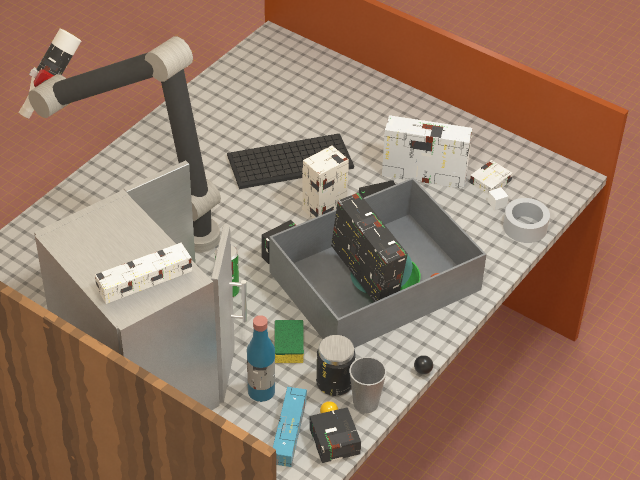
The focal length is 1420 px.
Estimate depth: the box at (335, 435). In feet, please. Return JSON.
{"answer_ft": 9.8}
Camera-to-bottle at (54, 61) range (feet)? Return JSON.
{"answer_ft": 11.4}
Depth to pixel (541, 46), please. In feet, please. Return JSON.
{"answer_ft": 16.6}
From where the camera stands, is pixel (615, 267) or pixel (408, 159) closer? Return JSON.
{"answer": "pixel (408, 159)"}
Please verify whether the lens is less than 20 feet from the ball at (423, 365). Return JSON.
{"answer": true}
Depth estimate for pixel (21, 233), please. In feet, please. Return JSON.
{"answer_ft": 11.3}
